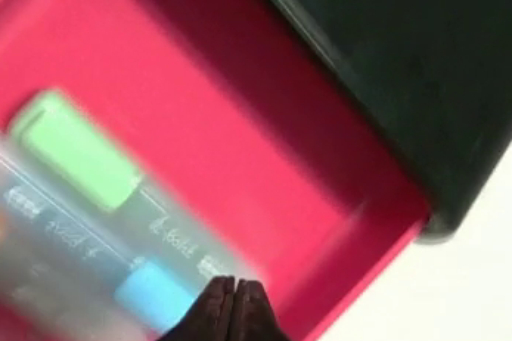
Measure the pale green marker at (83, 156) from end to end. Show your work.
Physical size ≈ 4.6 cm
Endpoints: (26, 105), (128, 196)
Size in the image = √((128 − 26)² + (196 − 105)²) = 137 px
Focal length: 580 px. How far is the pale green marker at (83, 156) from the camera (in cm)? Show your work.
Distance = focal length × physical size ÷ size in the image = 580 × 4.6 ÷ 137 = 19.5 cm
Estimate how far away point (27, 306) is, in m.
0.209
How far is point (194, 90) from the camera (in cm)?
21.9
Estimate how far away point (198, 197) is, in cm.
23.1
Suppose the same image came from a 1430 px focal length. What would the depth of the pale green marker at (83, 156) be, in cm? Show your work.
Distance = focal length × physical size ÷ size in the image = 1430 × 4.6 ÷ 137 = 48.0 cm
